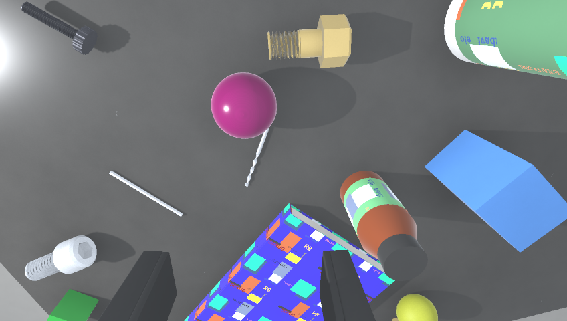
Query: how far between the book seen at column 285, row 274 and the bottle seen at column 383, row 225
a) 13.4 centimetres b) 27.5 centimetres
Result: a
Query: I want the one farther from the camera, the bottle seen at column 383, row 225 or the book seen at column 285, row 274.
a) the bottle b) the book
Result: b
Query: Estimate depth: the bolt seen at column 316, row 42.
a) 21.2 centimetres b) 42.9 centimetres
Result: a
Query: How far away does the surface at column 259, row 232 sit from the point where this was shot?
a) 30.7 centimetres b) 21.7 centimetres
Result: a
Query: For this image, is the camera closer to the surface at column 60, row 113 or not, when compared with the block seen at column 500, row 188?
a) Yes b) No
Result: b
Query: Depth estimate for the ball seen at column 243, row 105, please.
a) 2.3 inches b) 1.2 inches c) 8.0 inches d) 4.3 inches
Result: c
